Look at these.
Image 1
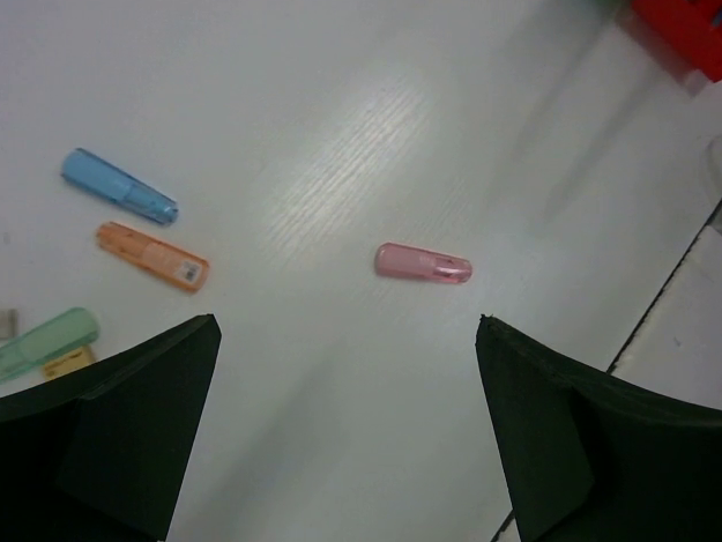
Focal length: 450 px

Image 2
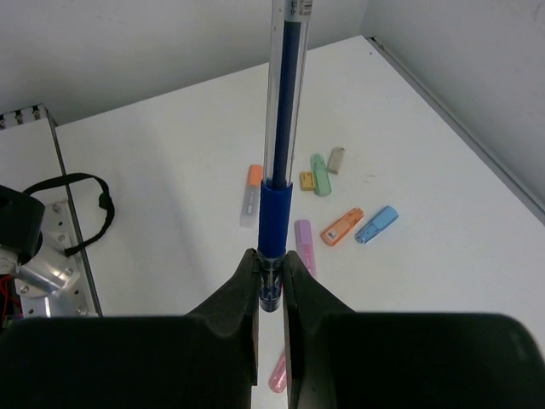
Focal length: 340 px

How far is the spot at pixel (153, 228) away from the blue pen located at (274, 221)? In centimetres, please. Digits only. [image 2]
46

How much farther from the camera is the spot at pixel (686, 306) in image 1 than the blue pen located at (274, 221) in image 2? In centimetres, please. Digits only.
33

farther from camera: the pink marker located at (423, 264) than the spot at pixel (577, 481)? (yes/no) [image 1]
yes

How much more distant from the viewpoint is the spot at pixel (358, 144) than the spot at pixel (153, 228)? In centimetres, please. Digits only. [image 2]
10

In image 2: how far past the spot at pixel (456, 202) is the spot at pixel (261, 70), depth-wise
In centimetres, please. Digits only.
14

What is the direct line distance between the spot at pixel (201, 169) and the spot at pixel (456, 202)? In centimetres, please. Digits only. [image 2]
45

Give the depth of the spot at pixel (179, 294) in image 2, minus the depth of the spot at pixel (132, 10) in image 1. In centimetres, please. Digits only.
13

